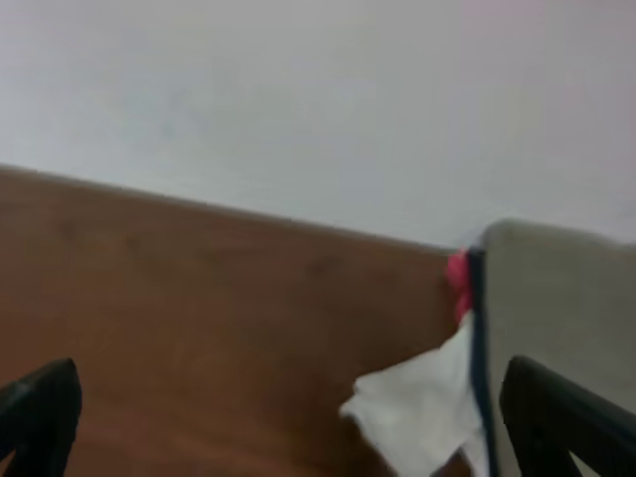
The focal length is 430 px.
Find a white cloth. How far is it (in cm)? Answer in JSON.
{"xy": [411, 406], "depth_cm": 41.4}
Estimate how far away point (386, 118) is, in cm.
51.1
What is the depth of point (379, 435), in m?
0.394
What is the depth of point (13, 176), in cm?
63.9
